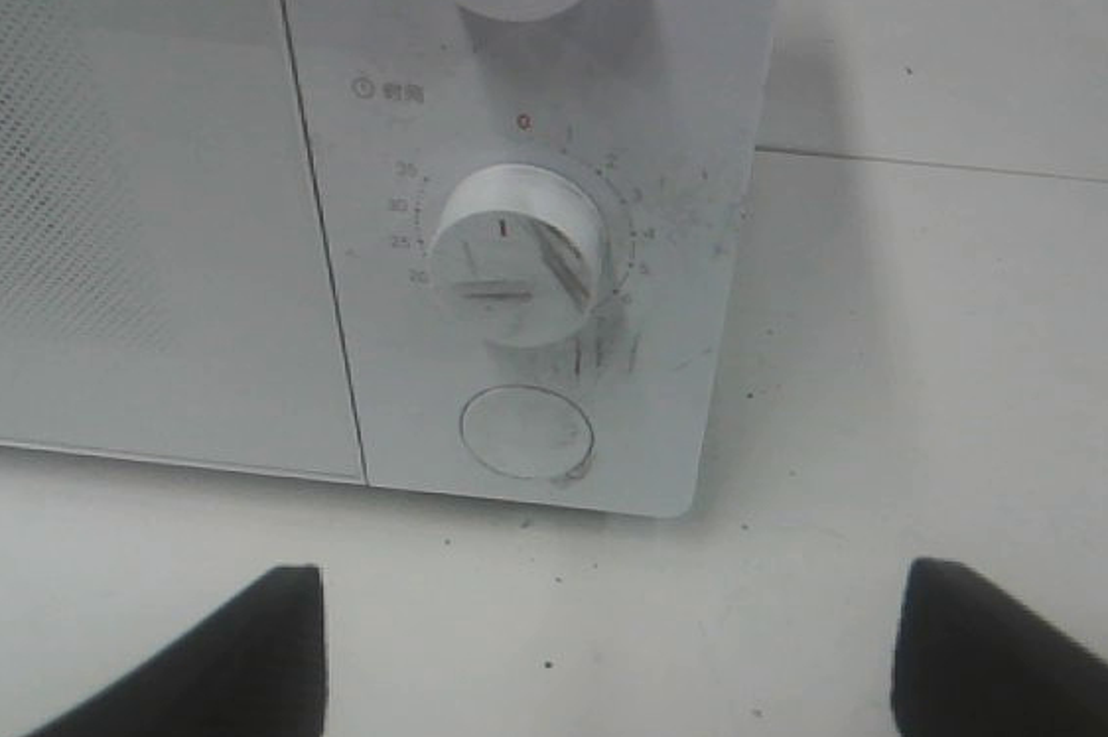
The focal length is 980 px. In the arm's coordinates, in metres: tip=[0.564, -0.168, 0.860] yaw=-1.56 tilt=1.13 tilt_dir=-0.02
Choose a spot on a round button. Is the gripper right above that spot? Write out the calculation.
Round button: at (523, 430)
Where the gripper would land: below the image
Error right in the image ≈ -0.015 m
Error up in the image ≈ 0.110 m
Image right, in the arm's axes = (cos(yaw), sin(yaw)) = (cos(-1.56), sin(-1.56)) = (0.011, -1.000)
Image up, in the arm's axes = (-sin(yaw), cos(yaw)) = (1.000, 0.011)
Move = error right × image right + error up × image up = -0.015 × (0.011, -1.000) + 0.110 × (1.000, 0.011) = (0.110, 0.016) m
New position = tip + move = (0.564, -0.168) + (0.110, 0.016) = (0.674, -0.152) m
Distance to move = √(0.110² + 0.016²) = 0.111 m
Lined up (within 0.02 m)? 0.111 ≥ 0.02, so no
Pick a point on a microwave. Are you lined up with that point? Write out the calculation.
Microwave: at (361, 213)
Where the gripper would land: below the image
Error right in the image ≈ -0.052 m
Error up in the image ≈ 0.119 m
Image right, in the arm's axes = (cos(yaw), sin(yaw)) = (cos(-1.56), sin(-1.56)) = (0.011, -1.000)
Image up, in the arm's axes = (-sin(yaw), cos(yaw)) = (1.000, 0.011)
Move = error right × image right + error up × image up = -0.052 × (0.011, -1.000) + 0.119 × (1.000, 0.011) = (0.118, 0.053) m
New position = tip + move = (0.564, -0.168) + (0.118, 0.053) = (0.682, -0.115) m
Distance to move = √(0.118² + 0.053²) = 0.129 m
Lined up (within 0.02 m)? 0.129 ≥ 0.02, so no
